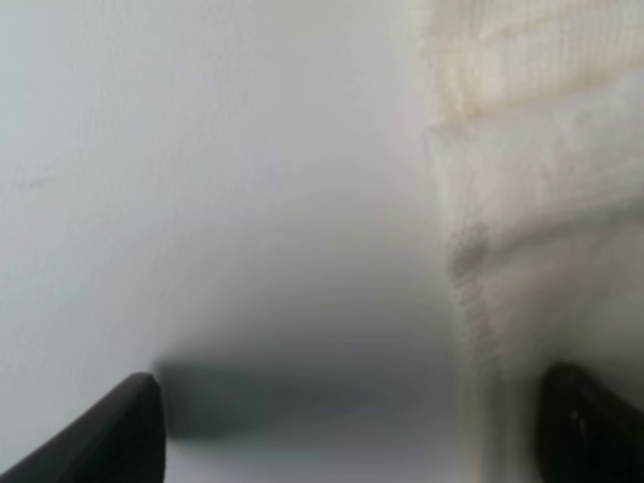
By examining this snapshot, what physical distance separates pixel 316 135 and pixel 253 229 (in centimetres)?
2.1

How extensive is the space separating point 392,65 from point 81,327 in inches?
3.06

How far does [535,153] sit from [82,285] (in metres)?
0.09

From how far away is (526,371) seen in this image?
0.12 meters

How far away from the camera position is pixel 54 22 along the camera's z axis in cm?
10.2

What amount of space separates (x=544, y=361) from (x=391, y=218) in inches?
1.56

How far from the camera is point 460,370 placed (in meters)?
0.12

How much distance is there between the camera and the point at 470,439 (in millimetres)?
125

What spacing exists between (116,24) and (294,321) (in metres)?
0.06

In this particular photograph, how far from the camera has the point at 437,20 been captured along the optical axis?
10.0cm

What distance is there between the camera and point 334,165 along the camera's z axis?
109 mm

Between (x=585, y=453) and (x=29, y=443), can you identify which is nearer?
(x=585, y=453)

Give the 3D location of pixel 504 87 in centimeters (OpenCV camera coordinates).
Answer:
(3.0, -2.5, 10.2)

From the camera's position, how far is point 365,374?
121mm

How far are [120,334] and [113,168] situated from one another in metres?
0.03

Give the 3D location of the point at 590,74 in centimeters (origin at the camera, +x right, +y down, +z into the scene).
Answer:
(4.4, -2.7, 10.1)

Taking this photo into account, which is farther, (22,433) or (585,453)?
(22,433)

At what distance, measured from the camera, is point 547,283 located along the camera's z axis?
0.11m

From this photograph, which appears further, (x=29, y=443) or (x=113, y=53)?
(x=29, y=443)

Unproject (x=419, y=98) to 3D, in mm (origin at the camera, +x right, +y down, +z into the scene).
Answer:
(17, -24, 104)

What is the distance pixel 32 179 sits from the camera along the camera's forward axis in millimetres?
111
